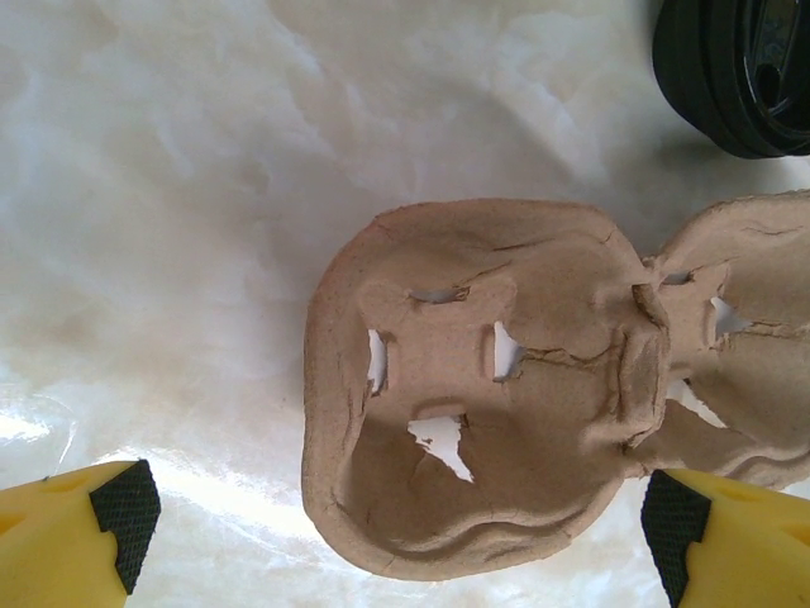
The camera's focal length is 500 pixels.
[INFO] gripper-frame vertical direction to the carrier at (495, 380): down
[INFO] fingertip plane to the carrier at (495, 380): 8.4 cm
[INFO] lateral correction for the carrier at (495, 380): right
